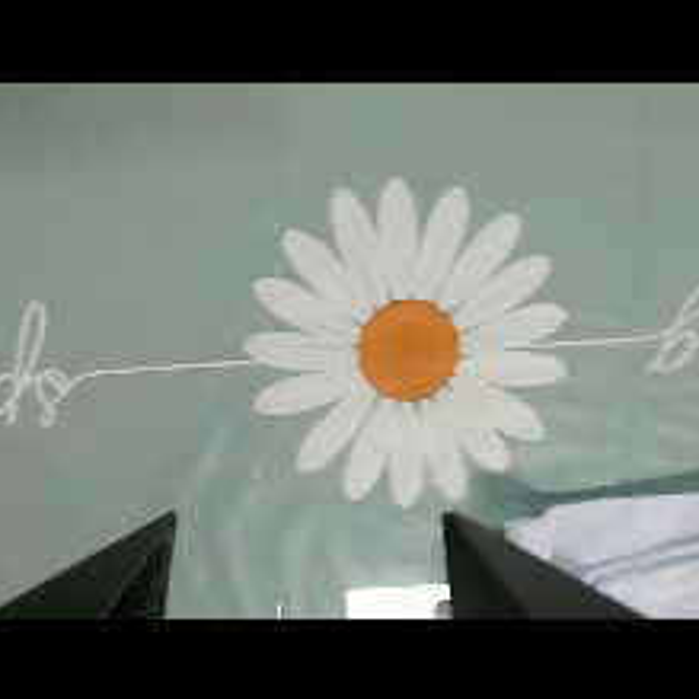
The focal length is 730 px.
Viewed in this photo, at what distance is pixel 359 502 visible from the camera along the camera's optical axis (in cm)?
28.4

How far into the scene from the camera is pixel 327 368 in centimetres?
27.1

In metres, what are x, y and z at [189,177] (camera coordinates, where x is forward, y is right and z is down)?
(0.250, -0.054, -0.059)

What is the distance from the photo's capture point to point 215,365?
26.4cm

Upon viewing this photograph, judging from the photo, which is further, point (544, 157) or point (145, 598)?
point (544, 157)

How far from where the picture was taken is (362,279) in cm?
26.7

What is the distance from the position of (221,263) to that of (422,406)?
0.304 ft

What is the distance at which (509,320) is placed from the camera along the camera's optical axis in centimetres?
28.0

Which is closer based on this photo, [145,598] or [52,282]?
[145,598]

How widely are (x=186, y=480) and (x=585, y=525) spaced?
162 millimetres

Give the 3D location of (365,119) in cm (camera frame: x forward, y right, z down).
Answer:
(25.7, 0.5, -7.9)

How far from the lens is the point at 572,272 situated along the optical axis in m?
0.281

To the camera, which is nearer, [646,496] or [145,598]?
[145,598]

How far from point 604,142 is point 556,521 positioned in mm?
146

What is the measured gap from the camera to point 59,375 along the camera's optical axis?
25.5cm

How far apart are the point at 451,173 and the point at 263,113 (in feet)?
0.227

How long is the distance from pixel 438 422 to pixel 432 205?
81mm

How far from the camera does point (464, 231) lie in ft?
0.887

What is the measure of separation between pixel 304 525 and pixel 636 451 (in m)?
0.137

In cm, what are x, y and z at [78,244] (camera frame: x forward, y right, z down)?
(24.8, -9.3, -3.6)

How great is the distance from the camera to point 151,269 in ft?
0.832
